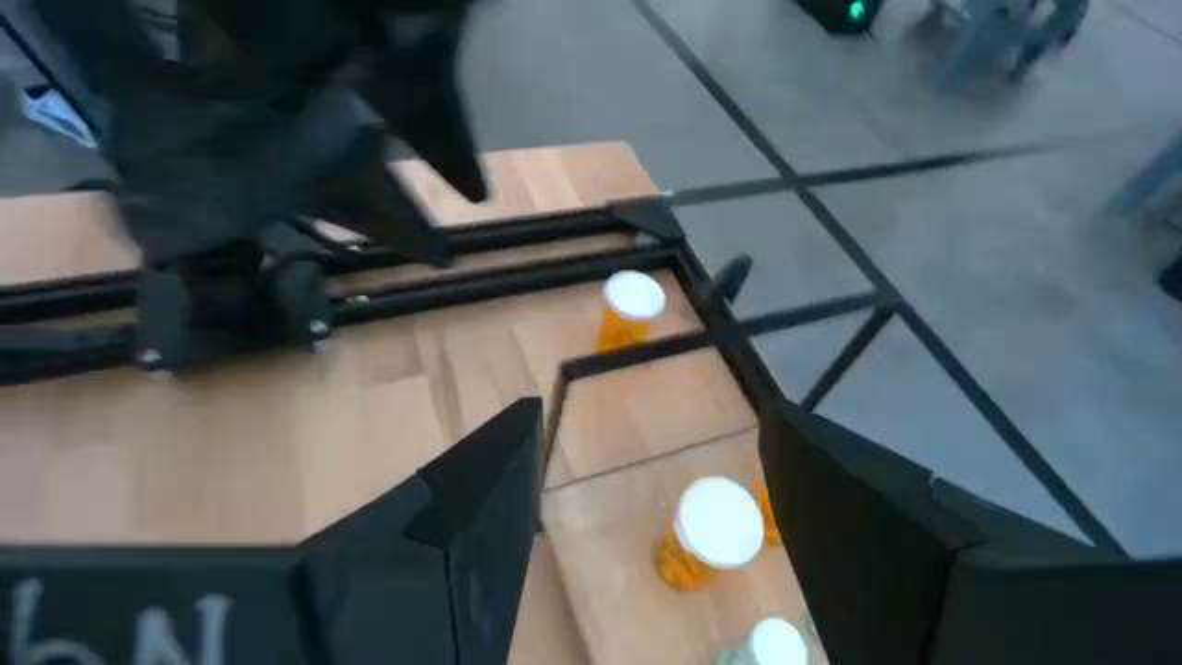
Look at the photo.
**Question:** For the log: distance between the white cap at (x=721, y=519) and the pale greenish bottle at (x=772, y=634) (centimeters)? Just the number.
**Answer:** 6

**Question:** Planning a pinch grasp on the white cap at (x=721, y=519): how wide is it (centimeters)? Just the number.
**Answer:** 4

**Question:** Please report the distance between the lens and the pale greenish bottle. (Unit: centimeters) Just the number.
**Answer:** 28

